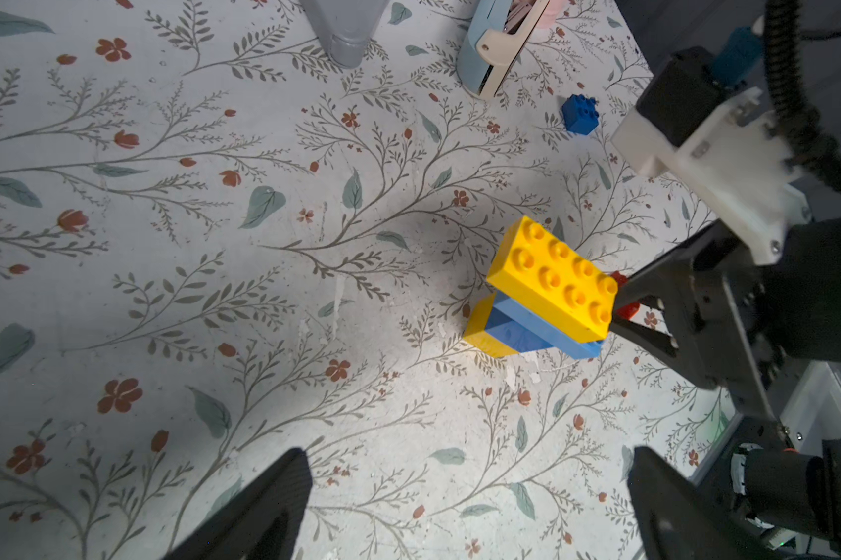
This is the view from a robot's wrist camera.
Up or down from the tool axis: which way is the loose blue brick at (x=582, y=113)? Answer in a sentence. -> To aim directly at the loose blue brick at (x=582, y=113), the end effector must shift, in its own frame, up.
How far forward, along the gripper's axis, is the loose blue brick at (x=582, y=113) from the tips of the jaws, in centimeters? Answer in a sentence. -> The loose blue brick at (x=582, y=113) lies ahead of the gripper tips, along the gripper axis, by 33.9 centimeters.
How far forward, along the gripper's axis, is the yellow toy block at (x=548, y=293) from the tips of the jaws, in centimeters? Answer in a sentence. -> The yellow toy block at (x=548, y=293) lies ahead of the gripper tips, along the gripper axis, by 7.5 centimeters.
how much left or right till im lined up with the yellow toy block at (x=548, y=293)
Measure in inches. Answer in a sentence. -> The left/right displacement of the yellow toy block at (x=548, y=293) relative to the tool tip is 1.5 inches to the right.
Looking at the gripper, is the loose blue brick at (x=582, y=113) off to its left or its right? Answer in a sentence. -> To grasp the loose blue brick at (x=582, y=113), the jaws have to slide right.
